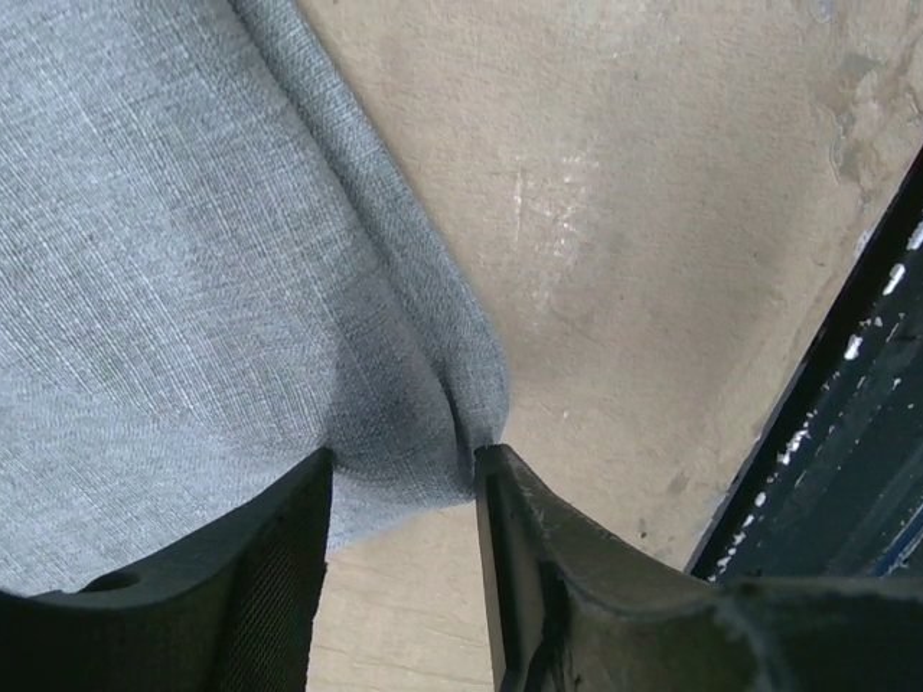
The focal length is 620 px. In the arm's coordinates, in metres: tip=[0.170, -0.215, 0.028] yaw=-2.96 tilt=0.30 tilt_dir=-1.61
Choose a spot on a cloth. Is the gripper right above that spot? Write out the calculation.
Cloth: pixel (150, 302)
Where the gripper would land: (413, 440)
Gap right in the image ≈ -0.055 m
Gap up in the image ≈ 0.039 m
Image right, in the arm's axes = (cos(yaw), sin(yaw)) = (cos(-2.96), sin(-2.96)) = (-0.984, -0.181)
Image up, in the arm's axes = (-sin(yaw), cos(yaw)) = (0.181, -0.984)
Move = gap right × image right + gap up × image up = -0.055 × (-0.984, -0.181) + 0.039 × (0.181, -0.984) = (0.061, -0.028) m
Target = tip + move = (0.170, -0.215) + (0.061, -0.028) = (0.231, -0.243) m
Distance to move = √(0.061² + (-0.028)²) = 0.067 m
Lined up (within 0.02 m)? 0.067 ≥ 0.02, so no
